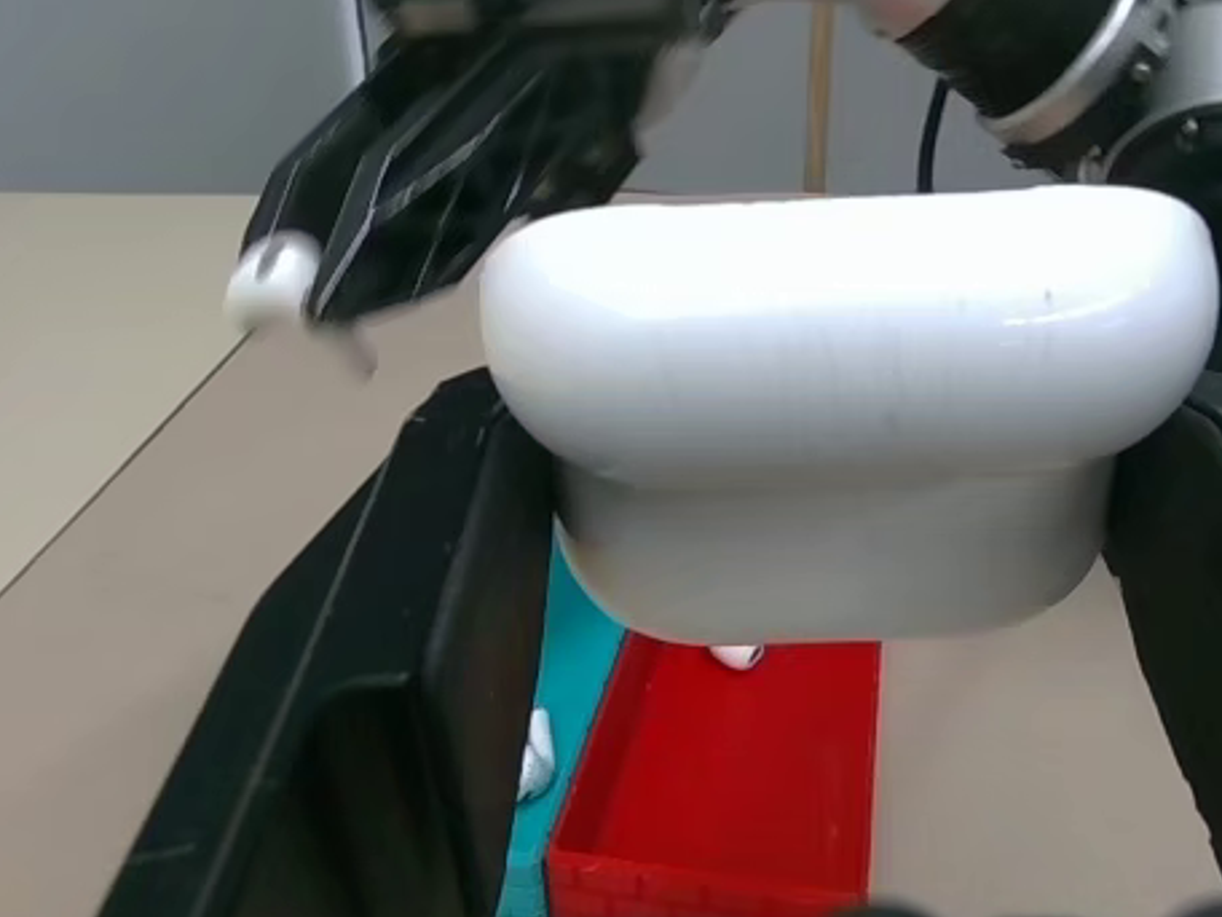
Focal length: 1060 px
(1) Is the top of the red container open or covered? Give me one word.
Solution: Open
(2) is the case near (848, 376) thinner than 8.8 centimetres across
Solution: Yes
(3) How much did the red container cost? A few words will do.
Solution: Can't tell from the photo.
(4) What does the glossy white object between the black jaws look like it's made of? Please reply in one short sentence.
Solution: It looks like it's made of smooth, shiny plastic.
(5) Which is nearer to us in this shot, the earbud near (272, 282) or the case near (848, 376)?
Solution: The case
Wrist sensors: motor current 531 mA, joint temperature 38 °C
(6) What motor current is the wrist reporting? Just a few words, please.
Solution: 531 mA
